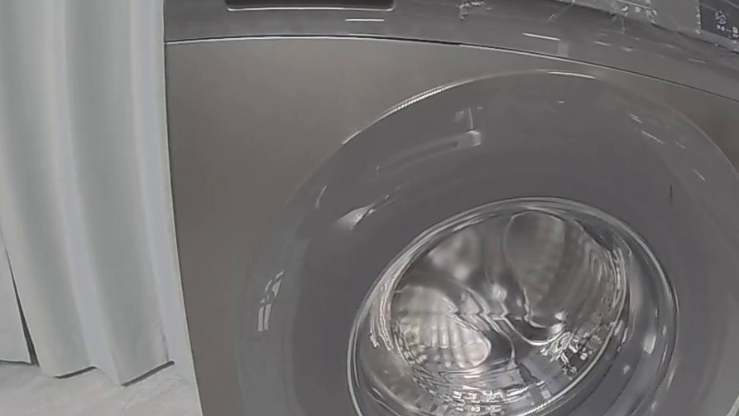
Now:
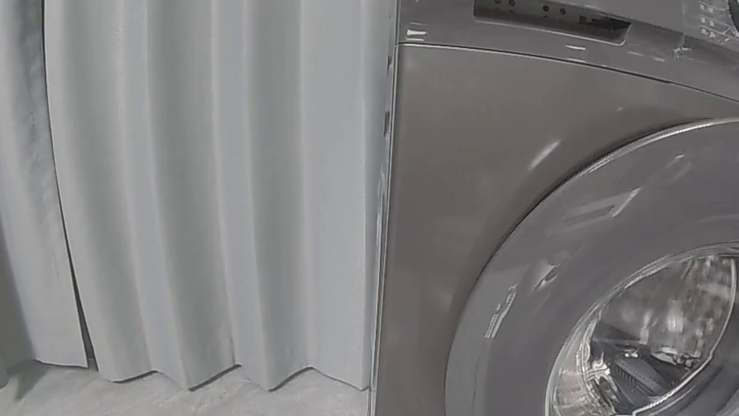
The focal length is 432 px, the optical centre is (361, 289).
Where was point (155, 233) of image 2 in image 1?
[81, 232]
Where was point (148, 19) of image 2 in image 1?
[67, 28]
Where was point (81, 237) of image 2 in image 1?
[17, 237]
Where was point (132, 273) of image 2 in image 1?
[67, 272]
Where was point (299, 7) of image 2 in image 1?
hidden
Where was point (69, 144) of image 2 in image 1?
[3, 149]
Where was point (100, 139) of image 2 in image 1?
[31, 144]
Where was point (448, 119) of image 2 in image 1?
[214, 109]
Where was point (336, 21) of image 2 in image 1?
hidden
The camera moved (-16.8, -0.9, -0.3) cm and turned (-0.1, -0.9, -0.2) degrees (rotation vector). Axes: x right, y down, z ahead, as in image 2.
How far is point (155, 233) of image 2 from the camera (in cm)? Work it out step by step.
In image 1: (81, 232)
Lens distortion: too large to triangulate
Depth ~ 86.6 cm
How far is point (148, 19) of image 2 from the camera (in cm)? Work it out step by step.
In image 1: (67, 28)
Lens distortion: too large to triangulate
Depth ~ 68.2 cm
